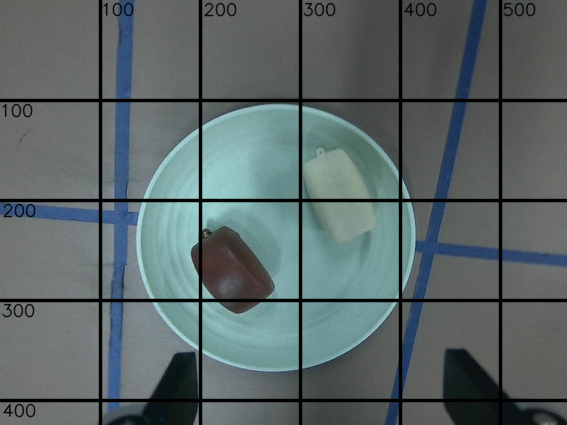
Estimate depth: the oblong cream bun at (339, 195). about 0.281 m
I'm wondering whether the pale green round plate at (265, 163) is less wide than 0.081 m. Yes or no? no
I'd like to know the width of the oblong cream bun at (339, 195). about 0.040 m
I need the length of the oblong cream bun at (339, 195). about 0.069 m
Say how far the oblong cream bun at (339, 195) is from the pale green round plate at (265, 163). about 0.062 m
